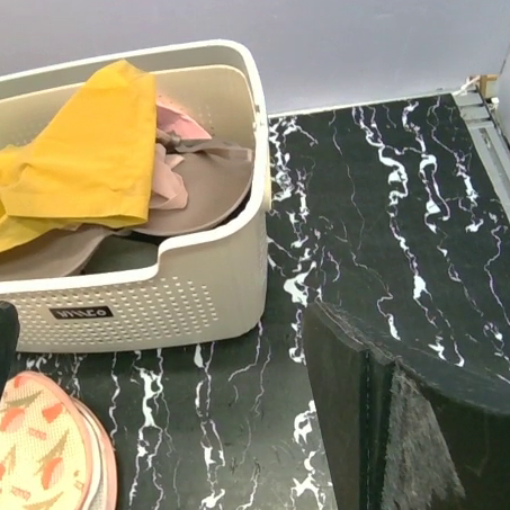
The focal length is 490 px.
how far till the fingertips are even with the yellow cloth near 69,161 27.0 cm in the pointing direction.
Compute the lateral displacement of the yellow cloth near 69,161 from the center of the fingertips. Probably 9.3 cm to the left.
